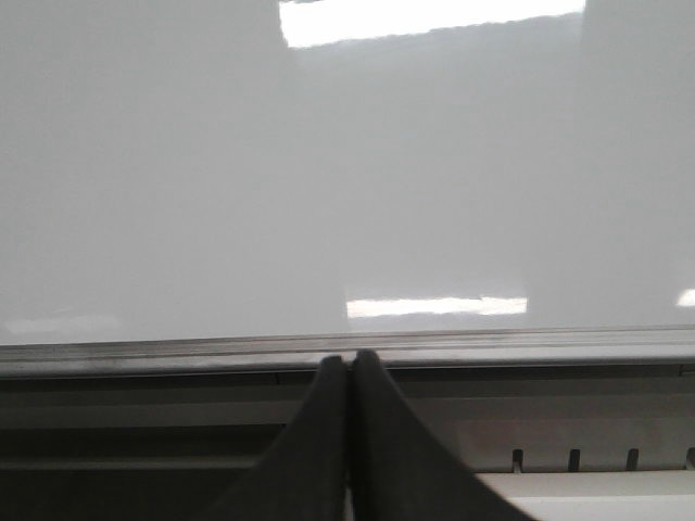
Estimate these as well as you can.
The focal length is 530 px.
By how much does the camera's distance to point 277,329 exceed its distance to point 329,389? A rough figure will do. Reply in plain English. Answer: Looks like 236mm.
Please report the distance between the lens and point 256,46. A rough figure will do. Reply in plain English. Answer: About 339mm from the camera.
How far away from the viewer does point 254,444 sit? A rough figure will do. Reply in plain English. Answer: It's about 397mm away.
